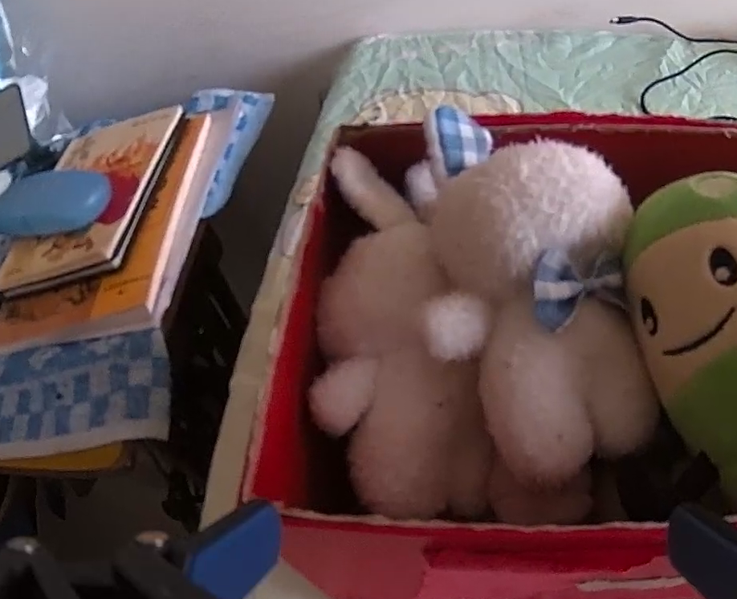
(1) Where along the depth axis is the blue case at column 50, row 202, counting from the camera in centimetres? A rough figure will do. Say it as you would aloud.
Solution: Forty-six centimetres.
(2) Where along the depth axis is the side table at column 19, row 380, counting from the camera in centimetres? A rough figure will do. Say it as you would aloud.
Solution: Forty-two centimetres.
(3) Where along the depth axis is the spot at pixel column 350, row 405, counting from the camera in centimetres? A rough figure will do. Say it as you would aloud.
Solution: Twenty-two centimetres.
